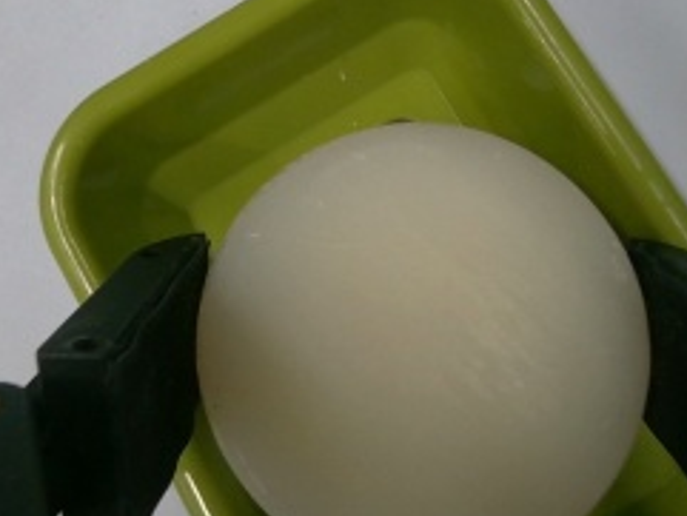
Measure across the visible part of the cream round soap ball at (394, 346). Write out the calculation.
True size ≈ 5.8 cm
Edge pixels: (200, 346), (645, 346)
Size in pixels = 645 - 200 = 445 px
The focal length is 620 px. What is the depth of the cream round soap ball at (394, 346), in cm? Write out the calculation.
Distance from the camera = focal length × true size / size in pixels = 620 × 5.8 / 445 = 8.1 cm
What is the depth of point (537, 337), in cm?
7.5
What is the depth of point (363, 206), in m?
0.077
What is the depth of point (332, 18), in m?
0.112
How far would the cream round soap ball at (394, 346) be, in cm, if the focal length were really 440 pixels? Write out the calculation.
Distance from the camera = focal length × true size / size in pixels = 440 × 5.8 / 445 = 5.7 cm
